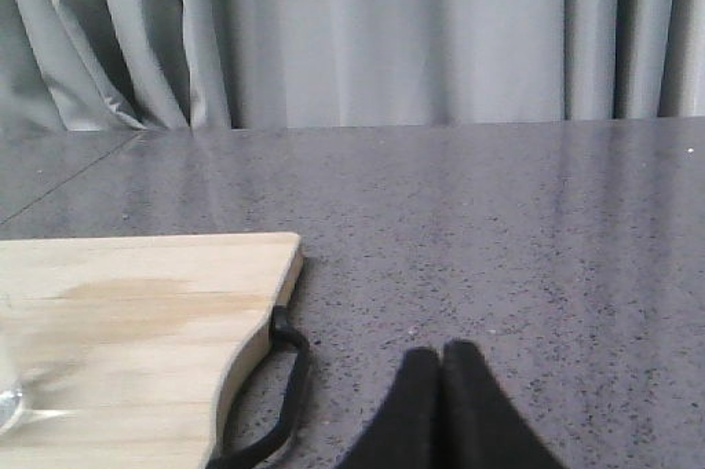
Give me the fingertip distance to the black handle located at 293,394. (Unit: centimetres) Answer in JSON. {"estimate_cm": 15.8}
